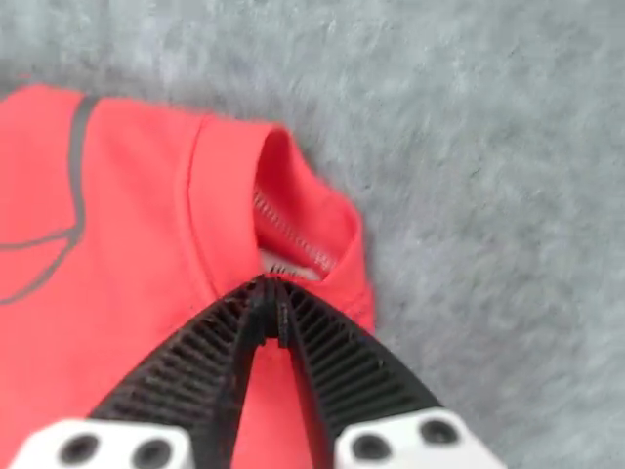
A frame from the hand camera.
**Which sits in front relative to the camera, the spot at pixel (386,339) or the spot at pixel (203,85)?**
The spot at pixel (203,85)

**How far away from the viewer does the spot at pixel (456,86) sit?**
13.7 cm

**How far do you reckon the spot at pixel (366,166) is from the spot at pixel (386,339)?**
6.5 cm

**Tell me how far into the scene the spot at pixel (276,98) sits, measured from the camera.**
13.7 cm

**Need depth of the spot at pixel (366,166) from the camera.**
14.4 cm

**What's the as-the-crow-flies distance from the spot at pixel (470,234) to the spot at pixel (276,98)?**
7.9 cm

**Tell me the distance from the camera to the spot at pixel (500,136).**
14.2 cm

